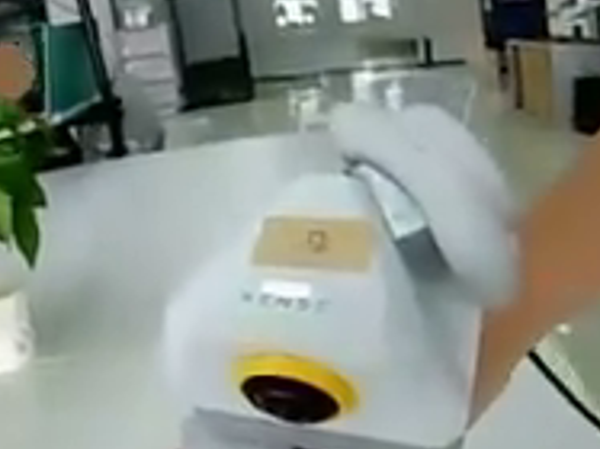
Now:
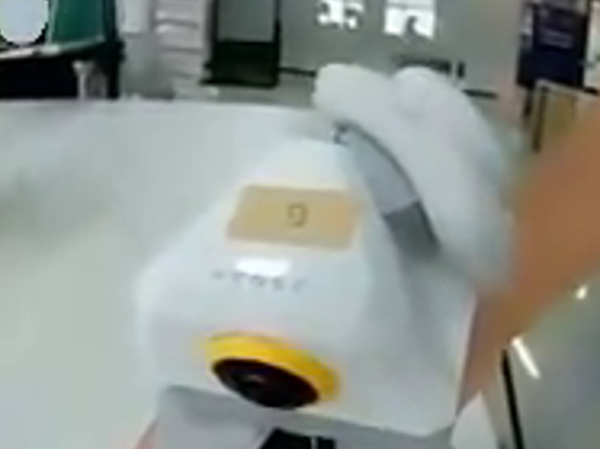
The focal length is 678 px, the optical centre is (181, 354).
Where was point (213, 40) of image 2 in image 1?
[182, 65]
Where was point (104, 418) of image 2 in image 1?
out of view
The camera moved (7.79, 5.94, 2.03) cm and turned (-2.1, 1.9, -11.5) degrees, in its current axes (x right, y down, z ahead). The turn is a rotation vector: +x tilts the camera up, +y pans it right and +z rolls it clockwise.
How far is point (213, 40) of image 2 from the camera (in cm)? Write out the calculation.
Match in image 1: (182, 65)
Lens distortion: too large to triangulate
Depth: about 558.3 cm
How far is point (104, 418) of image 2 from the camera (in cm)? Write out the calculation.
Match in image 1: out of view, so can't triangulate
Depth: about 39.9 cm
